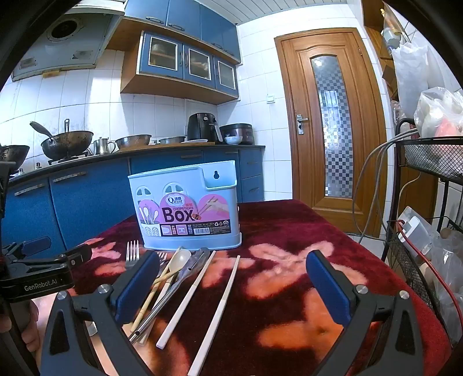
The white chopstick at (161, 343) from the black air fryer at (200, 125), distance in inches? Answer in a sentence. That's roughly 53.6 inches.
